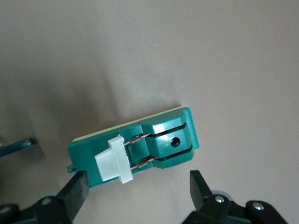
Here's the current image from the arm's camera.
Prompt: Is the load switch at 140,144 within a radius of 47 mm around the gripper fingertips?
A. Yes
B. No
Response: A

